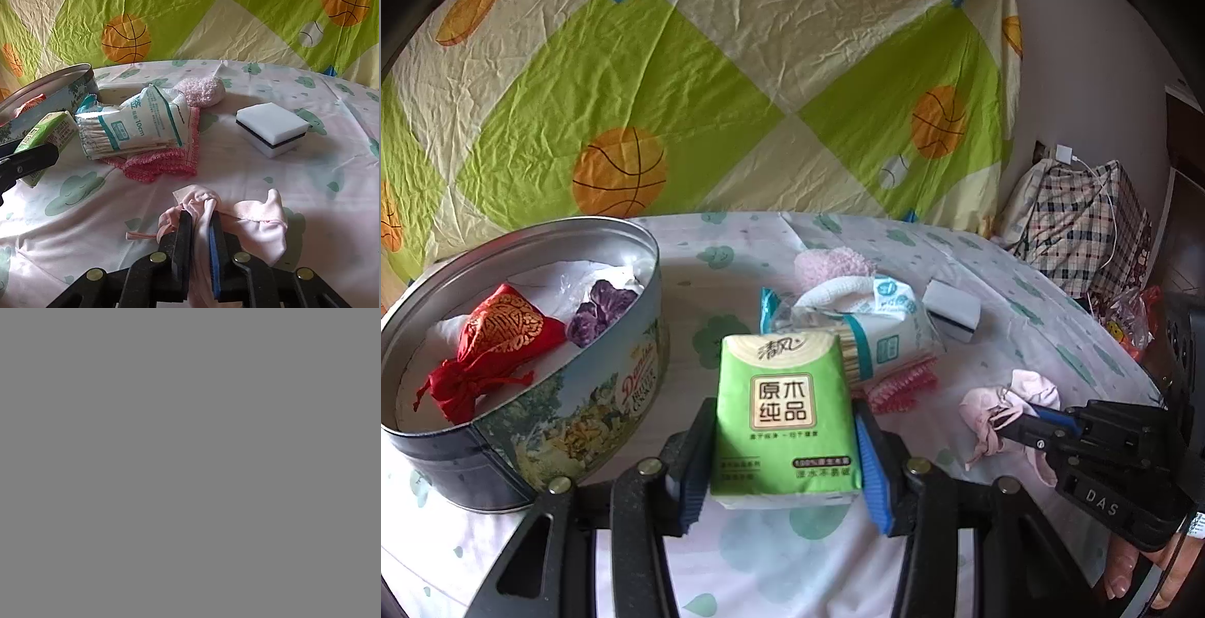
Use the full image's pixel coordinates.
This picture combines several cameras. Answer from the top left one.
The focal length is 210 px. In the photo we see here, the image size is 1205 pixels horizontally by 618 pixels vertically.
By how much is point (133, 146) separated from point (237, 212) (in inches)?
3.95

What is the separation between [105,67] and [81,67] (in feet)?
0.615

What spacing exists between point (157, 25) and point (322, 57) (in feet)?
1.334

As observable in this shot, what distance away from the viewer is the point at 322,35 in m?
0.343

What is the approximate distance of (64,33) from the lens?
45.6 cm

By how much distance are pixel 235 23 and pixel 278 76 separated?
16.1 cm

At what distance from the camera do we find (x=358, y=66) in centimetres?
34.8

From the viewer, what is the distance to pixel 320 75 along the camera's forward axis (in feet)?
1.264

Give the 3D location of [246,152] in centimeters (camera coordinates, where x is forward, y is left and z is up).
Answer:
(19.5, -5.5, 0.2)

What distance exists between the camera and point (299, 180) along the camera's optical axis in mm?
160

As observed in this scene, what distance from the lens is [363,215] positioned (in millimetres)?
120

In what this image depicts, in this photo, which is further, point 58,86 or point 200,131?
point 58,86

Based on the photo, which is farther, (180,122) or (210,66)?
(210,66)

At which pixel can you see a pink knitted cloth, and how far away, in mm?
(168,161), 174 mm

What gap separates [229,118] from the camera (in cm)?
24.8

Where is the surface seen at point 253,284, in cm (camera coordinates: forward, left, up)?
(5.9, -2.2, -4.5)

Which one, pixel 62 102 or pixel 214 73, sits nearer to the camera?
pixel 62 102

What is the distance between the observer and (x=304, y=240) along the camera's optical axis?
11.7cm
